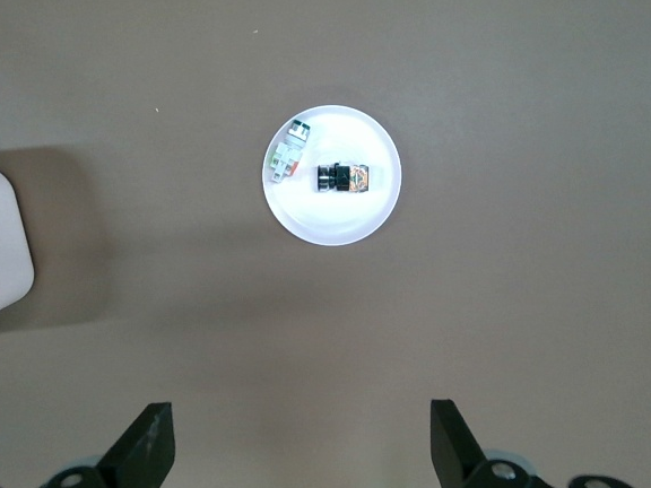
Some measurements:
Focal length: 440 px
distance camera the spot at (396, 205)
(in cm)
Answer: The distance between the lens and the spot at (396, 205) is 60.2 centimetres.
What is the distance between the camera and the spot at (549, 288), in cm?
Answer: The spot at (549, 288) is at a depth of 61.6 centimetres.
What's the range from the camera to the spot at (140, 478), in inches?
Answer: The estimated depth of the spot at (140, 478) from the camera is 4.9 inches.
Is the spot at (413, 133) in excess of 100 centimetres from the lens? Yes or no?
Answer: No.
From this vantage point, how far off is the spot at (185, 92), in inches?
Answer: The distance from the camera to the spot at (185, 92) is 23.0 inches.
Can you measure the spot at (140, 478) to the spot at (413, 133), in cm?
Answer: The actual distance between the spot at (140, 478) and the spot at (413, 133) is close to 53.7 centimetres.
